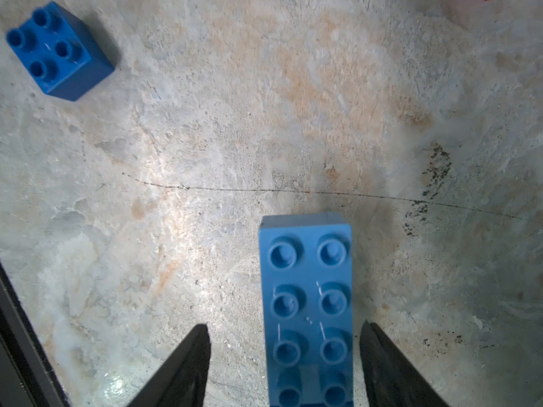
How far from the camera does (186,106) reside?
0.153 m

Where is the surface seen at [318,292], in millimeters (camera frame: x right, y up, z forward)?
(16, -28, 87)

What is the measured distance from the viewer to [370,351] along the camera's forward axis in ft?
0.303

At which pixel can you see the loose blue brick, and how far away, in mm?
(57, 51), 127 mm

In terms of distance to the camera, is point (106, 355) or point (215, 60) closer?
point (215, 60)

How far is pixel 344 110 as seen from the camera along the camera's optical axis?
153mm

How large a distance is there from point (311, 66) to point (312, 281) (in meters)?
0.119

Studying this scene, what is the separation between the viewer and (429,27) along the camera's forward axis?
14.6 cm

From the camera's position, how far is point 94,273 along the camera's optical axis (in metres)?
0.169

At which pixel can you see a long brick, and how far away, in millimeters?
(306, 296), 87 millimeters

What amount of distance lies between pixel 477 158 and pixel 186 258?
19.6 cm

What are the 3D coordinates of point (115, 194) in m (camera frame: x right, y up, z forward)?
(-0.097, 0.005, 0.161)

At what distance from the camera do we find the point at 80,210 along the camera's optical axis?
163 millimetres

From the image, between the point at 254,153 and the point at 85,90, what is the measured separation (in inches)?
4.08

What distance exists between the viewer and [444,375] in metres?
0.181

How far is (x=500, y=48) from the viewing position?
0.483 feet

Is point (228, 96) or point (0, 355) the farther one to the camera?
point (0, 355)

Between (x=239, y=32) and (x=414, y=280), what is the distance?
0.184 metres
